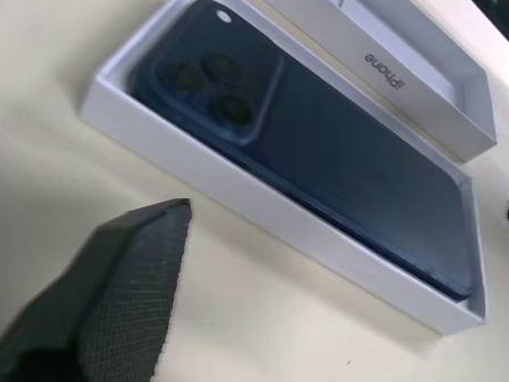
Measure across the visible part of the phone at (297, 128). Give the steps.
Actual size ≈ 16.2 cm
Edge pixels: (159, 39), (466, 238)
Size in the image = √((466 − 159)² + (238 − 39)²) = 366 px
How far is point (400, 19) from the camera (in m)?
0.360
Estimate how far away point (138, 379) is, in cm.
7.1
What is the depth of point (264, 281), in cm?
15.6
